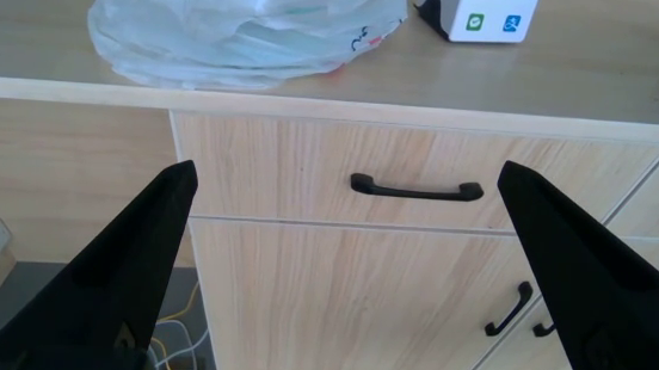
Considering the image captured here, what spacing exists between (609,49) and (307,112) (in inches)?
15.55

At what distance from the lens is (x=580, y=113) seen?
0.364 m

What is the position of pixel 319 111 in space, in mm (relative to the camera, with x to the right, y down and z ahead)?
(-8, -67, 361)

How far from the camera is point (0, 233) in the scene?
3.778 feet

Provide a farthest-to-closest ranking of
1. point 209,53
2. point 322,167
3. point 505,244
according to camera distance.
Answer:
1. point 505,244
2. point 322,167
3. point 209,53

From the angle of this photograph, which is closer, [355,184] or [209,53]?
[209,53]

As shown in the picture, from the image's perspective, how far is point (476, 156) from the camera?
403 millimetres

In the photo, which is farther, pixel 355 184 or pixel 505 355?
pixel 505 355

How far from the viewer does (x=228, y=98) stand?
35.4 centimetres

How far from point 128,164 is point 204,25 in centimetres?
87.4

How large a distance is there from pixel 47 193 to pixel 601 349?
1.349m

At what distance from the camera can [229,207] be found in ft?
1.480

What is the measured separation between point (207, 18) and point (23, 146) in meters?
0.982

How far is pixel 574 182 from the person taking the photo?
16.75 inches

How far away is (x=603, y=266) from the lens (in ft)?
0.279

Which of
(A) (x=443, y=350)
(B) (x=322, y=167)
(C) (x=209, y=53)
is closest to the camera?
(C) (x=209, y=53)

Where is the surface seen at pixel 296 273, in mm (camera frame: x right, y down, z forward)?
(-43, 124, 537)

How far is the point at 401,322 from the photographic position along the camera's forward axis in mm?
621

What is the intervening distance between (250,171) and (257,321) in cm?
31.9

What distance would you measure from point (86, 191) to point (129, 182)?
5.48 inches

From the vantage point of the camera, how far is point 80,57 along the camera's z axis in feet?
1.214

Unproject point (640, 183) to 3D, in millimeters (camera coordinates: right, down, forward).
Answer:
(345, -2, 428)

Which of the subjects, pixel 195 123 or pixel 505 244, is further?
pixel 505 244
